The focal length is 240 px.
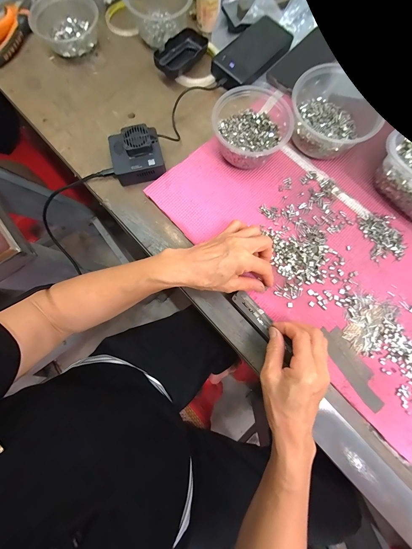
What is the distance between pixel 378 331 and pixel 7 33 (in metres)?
0.785

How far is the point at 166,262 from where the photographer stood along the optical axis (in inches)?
11.43

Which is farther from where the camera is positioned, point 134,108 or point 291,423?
point 134,108

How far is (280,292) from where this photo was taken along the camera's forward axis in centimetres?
34.5

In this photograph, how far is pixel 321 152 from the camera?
14.39 inches

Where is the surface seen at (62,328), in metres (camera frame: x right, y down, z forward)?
(-0.186, 0.070, 0.306)

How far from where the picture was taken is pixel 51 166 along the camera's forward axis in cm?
101.9

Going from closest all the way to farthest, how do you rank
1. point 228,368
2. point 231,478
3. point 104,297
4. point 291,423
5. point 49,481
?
1. point 49,481
2. point 291,423
3. point 104,297
4. point 231,478
5. point 228,368

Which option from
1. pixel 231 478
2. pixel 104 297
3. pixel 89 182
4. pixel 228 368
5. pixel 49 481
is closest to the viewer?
pixel 49 481

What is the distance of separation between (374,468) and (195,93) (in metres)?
0.636

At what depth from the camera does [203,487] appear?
1.379 ft

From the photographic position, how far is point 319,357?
0.257m

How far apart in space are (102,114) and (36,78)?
0.141m

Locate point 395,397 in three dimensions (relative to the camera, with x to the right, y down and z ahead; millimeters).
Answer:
(255, 165, 317)

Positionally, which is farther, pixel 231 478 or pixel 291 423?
pixel 231 478

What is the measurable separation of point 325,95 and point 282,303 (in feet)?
1.196

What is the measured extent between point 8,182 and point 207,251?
579 mm

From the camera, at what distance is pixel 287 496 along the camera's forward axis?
0.239 m

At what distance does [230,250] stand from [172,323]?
1.165ft

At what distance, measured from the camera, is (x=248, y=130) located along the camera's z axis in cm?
37.9

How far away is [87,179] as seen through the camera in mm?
382

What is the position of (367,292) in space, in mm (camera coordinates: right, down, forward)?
(237, 27, 347)

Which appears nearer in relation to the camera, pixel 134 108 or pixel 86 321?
pixel 86 321
